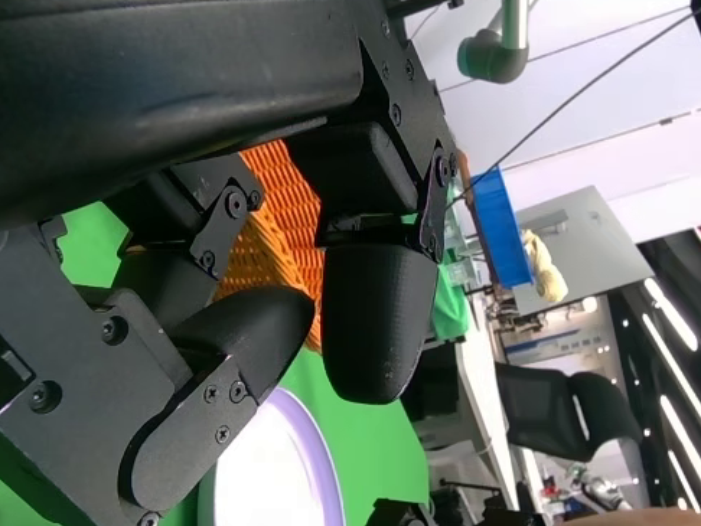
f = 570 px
[request] does the spot at pixel x=442, y=300 exceed 6 feet in distance from the camera
[reply] no
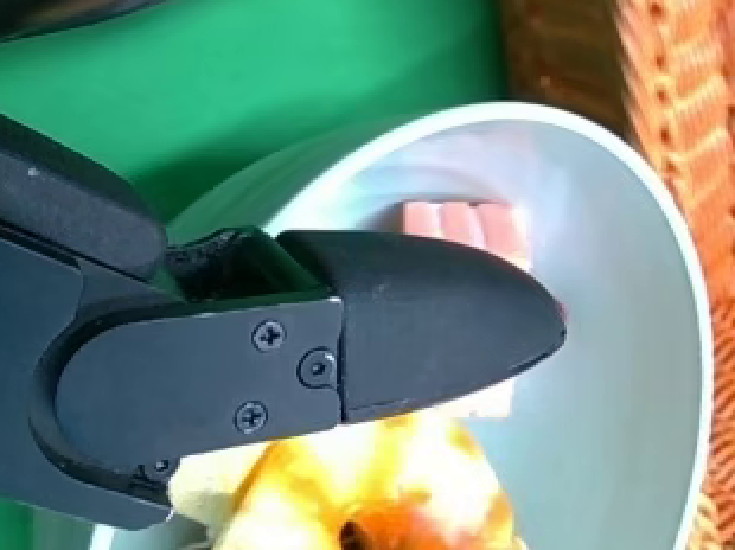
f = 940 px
[request] does the bowl at pixel x=638, y=335 exceed 2 feet in distance from the camera
[reply] no
